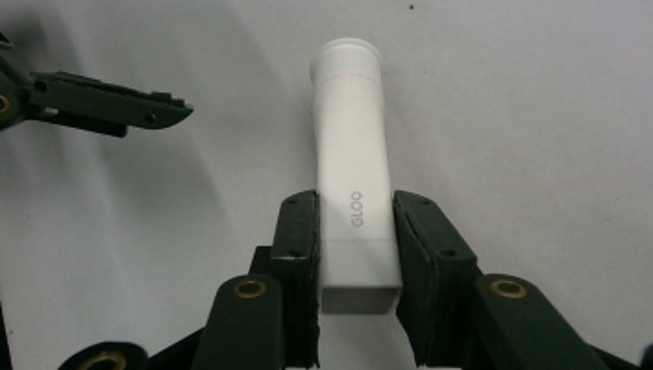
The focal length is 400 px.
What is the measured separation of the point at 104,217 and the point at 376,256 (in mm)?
118

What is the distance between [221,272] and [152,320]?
2.7 cm

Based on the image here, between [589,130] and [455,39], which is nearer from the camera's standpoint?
[589,130]

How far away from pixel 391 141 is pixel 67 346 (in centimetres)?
13.4

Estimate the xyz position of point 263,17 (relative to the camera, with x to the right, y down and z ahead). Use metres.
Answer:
(-0.029, -0.078, 0.190)

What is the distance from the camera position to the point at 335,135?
0.096m

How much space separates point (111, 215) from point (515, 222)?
5.78 inches

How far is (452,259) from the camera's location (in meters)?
0.068

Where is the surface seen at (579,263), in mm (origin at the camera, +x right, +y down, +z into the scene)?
(83, 26, 132)

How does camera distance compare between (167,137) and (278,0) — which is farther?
(278,0)

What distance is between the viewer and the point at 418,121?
0.160m

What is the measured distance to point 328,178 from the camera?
90 millimetres

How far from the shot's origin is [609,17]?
17.6 centimetres

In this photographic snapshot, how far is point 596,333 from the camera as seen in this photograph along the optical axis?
122 millimetres

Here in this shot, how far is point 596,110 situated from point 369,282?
13.4cm

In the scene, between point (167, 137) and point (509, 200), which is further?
point (167, 137)

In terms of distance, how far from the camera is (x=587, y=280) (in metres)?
0.129

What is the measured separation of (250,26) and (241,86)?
3.4cm

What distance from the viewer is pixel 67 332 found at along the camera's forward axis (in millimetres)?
132

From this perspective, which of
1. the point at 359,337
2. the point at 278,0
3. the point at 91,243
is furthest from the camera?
the point at 278,0

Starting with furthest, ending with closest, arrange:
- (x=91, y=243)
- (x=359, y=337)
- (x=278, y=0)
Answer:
(x=278, y=0) → (x=91, y=243) → (x=359, y=337)

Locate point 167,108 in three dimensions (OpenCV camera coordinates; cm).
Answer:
(-4.5, -2.2, 11.4)

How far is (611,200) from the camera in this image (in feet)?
0.460
